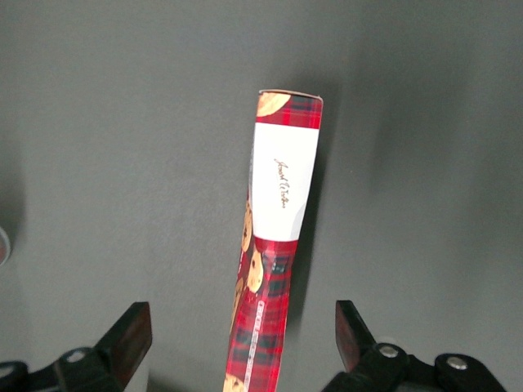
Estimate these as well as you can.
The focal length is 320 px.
Input: The red cookie box near <278, 244>: lateral and vertical shift needed to align the TCP?
[A] 2.2 cm to the left, then 1.8 cm up
[B] 2.2 cm to the right, then 1.8 cm up
Output: B
Input: What's the approach-axis offset to the red cookie box near <278, 244> from the fingertips?
[A] 4.1 cm
[B] 2.9 cm
Output: A
